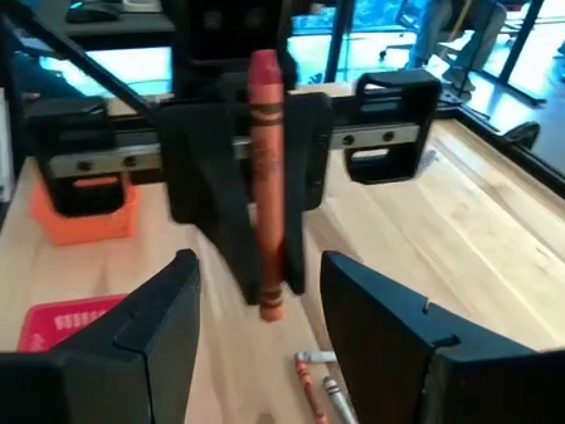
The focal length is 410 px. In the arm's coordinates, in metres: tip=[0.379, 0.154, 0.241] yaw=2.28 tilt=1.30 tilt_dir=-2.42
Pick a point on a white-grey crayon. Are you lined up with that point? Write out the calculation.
White-grey crayon: at (330, 385)
Going straight down, the gripper lands: below the image
Gap right in the image ~ 0.069 m
Gap up in the image ~ 0.104 m
Image right, in the arm's axes = (cos(yaw), sin(yaw)) = (cos(2.28), sin(2.28)) = (-0.651, 0.759)
Image up, in the arm's axes = (-sin(yaw), cos(yaw)) = (-0.759, -0.651)
Move = gap right * image right + gap up * image up = 0.069 * (-0.651, 0.759) + 0.104 * (-0.759, -0.651) = (-0.124, -0.015) m
Goal = tip + move = (0.379, 0.154) + (-0.124, -0.015) = (0.255, 0.139) m
Length of the move = sqrt((-0.124)**2 + (-0.015)**2) = 0.125 m
Lined up (within 0.02 m)? 0.125 >= 0.02, so no
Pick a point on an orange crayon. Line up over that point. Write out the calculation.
Orange crayon: at (302, 371)
Going straight down, the gripper lands: below the image
Gap right in the image ~ 0.047 m
Gap up in the image ~ 0.114 m
Image right, in the arm's axes = (cos(yaw), sin(yaw)) = (cos(2.28), sin(2.28)) = (-0.651, 0.759)
Image up, in the arm's axes = (-sin(yaw), cos(yaw)) = (-0.759, -0.651)
Move = gap right * image right + gap up * image up = 0.047 * (-0.651, 0.759) + 0.114 * (-0.759, -0.651) = (-0.117, -0.039) m
Goal = tip + move = (0.379, 0.154) + (-0.117, -0.039) = (0.262, 0.115) m
Length of the move = sqrt((-0.117)**2 + (-0.039)**2) = 0.123 m
Lined up already (within 0.02 m)? 0.123 >= 0.02, so no
